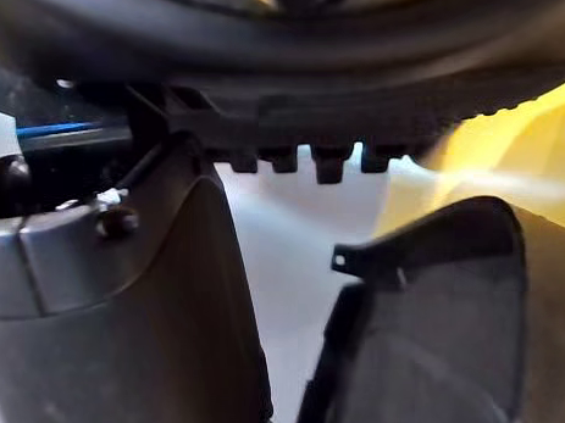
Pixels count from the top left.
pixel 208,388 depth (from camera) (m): 0.067
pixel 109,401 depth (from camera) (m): 0.053
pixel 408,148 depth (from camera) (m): 0.103
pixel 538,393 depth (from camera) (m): 0.064
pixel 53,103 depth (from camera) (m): 0.066
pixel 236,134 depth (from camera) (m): 0.086
